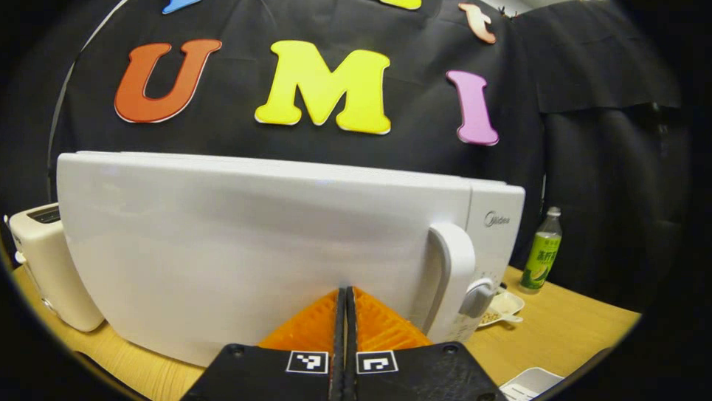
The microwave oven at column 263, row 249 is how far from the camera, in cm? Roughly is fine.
12 cm from the camera.

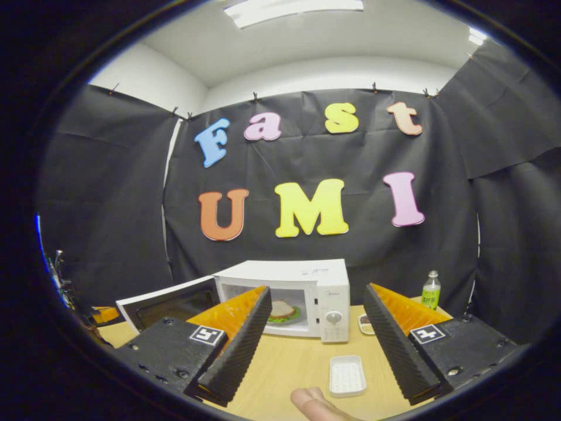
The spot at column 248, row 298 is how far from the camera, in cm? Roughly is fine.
13 cm from the camera.

